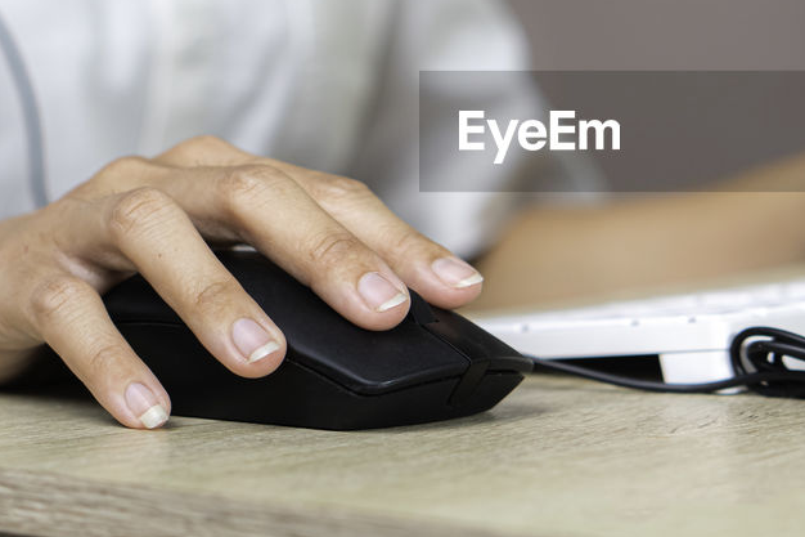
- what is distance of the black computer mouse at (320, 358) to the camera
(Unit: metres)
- 0.65 m
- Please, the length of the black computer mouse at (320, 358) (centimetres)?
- 11 cm
